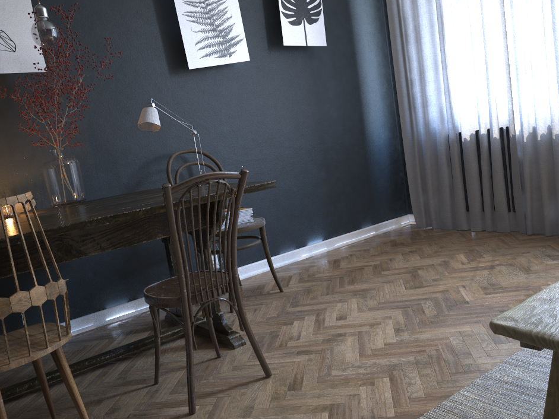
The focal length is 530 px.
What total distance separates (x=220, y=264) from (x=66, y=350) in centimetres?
129

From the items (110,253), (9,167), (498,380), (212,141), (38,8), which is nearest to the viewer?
(498,380)

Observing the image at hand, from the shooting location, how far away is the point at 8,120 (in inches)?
108

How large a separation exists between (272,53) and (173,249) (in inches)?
92.7

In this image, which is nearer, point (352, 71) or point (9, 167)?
point (9, 167)

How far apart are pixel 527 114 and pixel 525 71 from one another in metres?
0.27

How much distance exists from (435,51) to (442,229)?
1355mm

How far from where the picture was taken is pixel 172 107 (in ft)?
10.8

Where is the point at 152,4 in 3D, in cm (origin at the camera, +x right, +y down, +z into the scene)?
(-77, -124, 321)

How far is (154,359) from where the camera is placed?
237 cm

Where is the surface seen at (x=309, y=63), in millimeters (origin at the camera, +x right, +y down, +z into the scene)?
(225, -1090, 3951)

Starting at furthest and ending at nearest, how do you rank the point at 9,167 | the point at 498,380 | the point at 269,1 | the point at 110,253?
the point at 269,1
the point at 110,253
the point at 9,167
the point at 498,380

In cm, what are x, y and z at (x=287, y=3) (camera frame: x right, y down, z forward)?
(5, -143, 368)

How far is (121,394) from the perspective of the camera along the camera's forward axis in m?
2.06

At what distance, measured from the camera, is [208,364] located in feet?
7.31

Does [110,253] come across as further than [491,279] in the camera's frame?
Yes

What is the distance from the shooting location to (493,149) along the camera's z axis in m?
3.67

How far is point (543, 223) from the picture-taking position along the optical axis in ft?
11.6

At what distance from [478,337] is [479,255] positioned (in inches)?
50.7

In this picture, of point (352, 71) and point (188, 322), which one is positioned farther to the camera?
point (352, 71)

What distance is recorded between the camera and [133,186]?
3.15 metres

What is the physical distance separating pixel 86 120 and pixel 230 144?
0.96 meters

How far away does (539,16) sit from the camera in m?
3.29
